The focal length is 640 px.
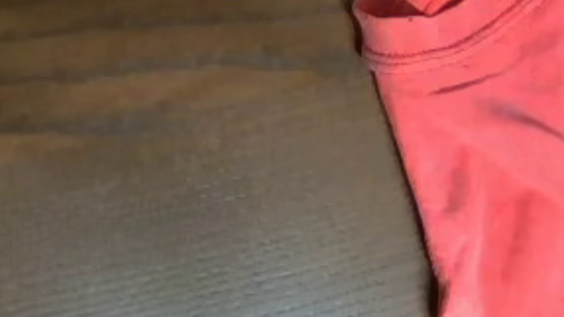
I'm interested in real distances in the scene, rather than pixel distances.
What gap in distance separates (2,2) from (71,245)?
0.288 ft

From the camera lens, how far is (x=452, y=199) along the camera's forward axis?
243 millimetres

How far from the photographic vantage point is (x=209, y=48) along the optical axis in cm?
23.2

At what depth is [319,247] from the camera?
0.789ft

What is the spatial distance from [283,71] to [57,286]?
0.369 ft

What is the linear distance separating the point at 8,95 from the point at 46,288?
0.069 meters

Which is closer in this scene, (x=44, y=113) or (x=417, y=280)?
(x=44, y=113)

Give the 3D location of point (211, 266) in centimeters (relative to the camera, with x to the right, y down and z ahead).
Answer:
(-2.6, 4.0, 23.3)

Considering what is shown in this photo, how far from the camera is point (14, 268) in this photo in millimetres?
221

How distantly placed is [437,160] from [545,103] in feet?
0.161

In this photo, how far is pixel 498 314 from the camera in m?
0.246

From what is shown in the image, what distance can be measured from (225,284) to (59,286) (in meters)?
0.059

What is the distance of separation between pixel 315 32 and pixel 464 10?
57 millimetres

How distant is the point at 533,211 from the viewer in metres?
0.250

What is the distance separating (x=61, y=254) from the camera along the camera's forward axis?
224 millimetres

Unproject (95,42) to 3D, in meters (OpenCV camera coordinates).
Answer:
(-0.066, -0.041, 0.224)

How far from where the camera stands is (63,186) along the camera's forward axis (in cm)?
22.3

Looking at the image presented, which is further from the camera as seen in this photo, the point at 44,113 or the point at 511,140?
the point at 511,140

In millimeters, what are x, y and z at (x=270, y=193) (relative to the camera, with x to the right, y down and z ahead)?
(-5, 13, 237)

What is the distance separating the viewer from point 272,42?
0.235 metres
